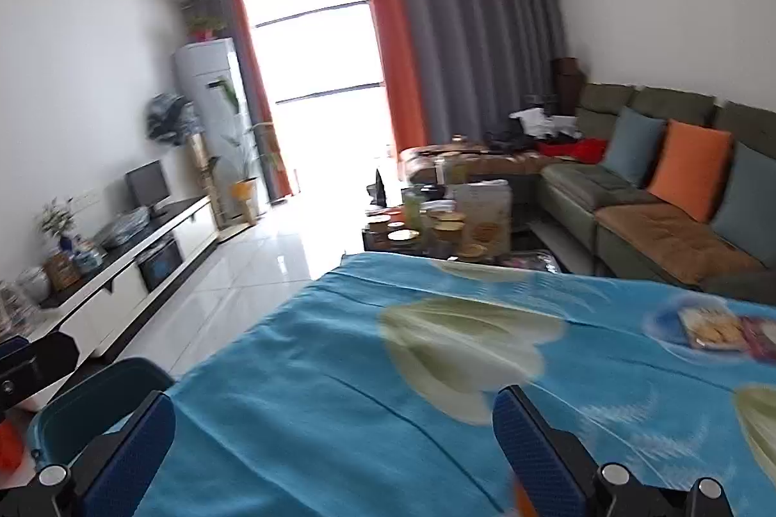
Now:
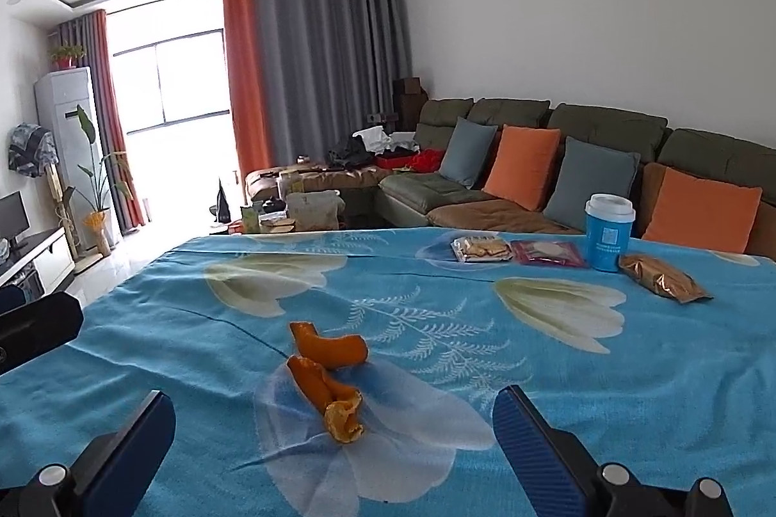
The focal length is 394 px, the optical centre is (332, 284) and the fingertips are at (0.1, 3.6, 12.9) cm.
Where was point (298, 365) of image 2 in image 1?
out of view
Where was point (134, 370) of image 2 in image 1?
[281, 494]
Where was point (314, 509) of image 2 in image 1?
out of view
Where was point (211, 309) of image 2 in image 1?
[391, 393]
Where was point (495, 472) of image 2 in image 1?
out of view
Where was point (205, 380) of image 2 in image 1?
out of view
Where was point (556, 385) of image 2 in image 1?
out of view
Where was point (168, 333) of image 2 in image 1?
[331, 431]
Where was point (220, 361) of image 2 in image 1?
[406, 508]
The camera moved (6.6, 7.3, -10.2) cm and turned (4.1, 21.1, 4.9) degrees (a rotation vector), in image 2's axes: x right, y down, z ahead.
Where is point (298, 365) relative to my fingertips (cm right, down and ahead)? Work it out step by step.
In image 1: out of view, so can't triangulate
Depth ≈ 24.7 cm
Right of the camera = (x - centre x) · depth / focal length = (298 - 332) · 24.7 / 394 = -2.1 cm
Down from the camera = (y - centre y) · depth / focal length = (365 - 284) · 24.7 / 394 = 5.1 cm
From the fingertips = (right, down, depth) - fingertips = (-2.1, 5.1, 24.7) - (0.1, 3.6, 12.9) = (-2.2, 1.5, 11.8) cm
Between the fingers? no
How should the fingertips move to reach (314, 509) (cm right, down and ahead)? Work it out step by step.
In image 1: out of view, so can't triangulate
Depth ≈ 16.7 cm
Right of the camera ≈ -0.9 cm
Down from the camera ≈ 10.8 cm
From the fingertips = (right, down, depth) - fingertips = (-0.9, 10.8, 16.7) - (0.1, 3.6, 12.9) = (-1.0, 7.2, 3.8) cm
Between the fingers? no
